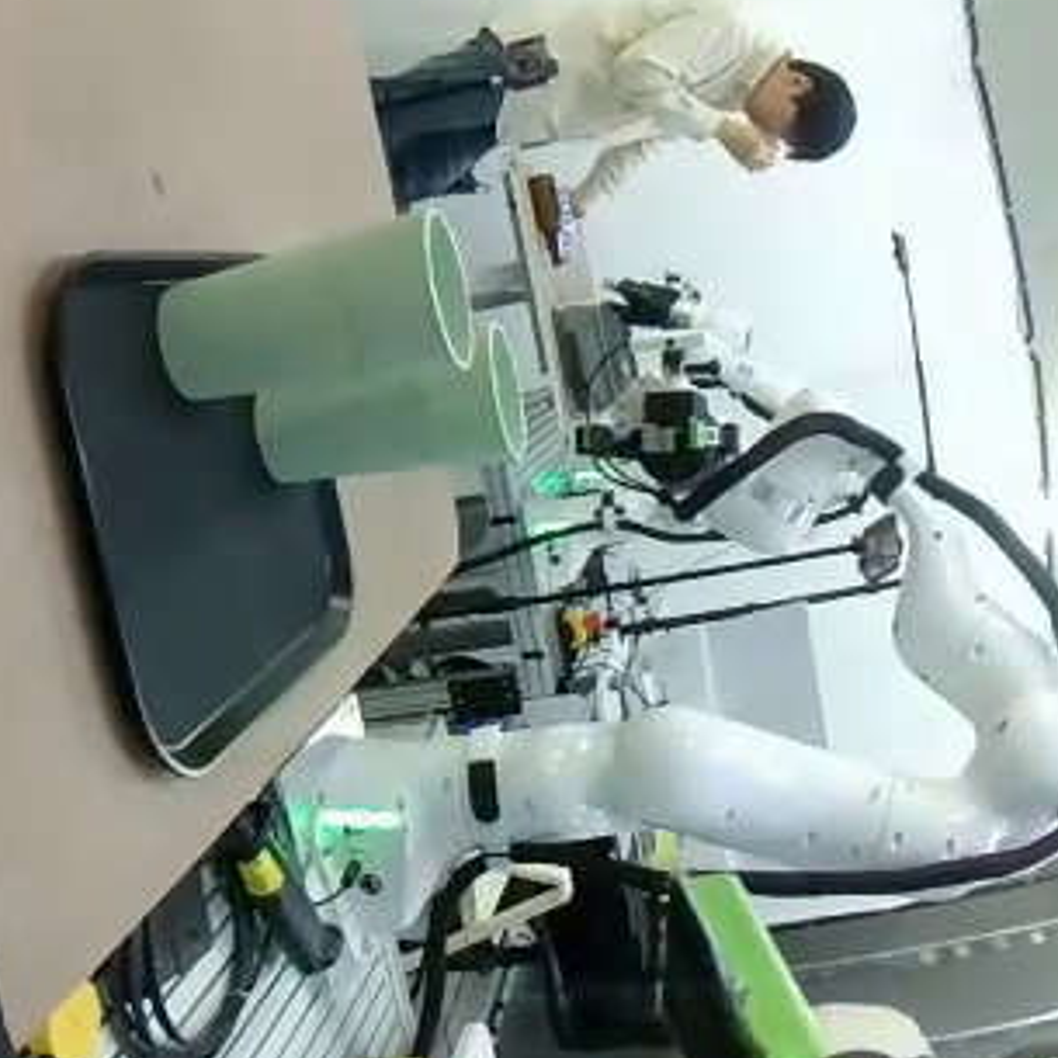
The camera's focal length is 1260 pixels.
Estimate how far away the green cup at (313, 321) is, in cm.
66.2
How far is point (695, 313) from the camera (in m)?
2.620
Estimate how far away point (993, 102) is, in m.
3.301
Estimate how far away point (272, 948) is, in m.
1.007
